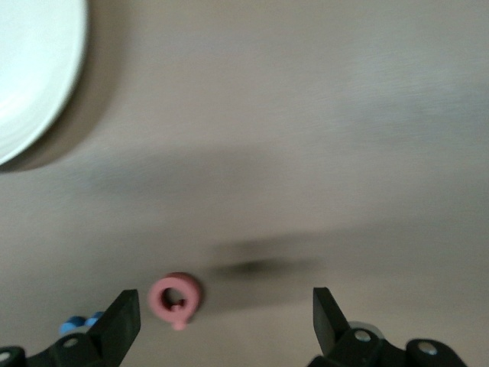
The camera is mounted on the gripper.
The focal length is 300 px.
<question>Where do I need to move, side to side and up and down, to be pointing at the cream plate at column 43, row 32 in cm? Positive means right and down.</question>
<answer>[-11.0, -14.9]</answer>
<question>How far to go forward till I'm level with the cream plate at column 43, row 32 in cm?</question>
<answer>3.0</answer>
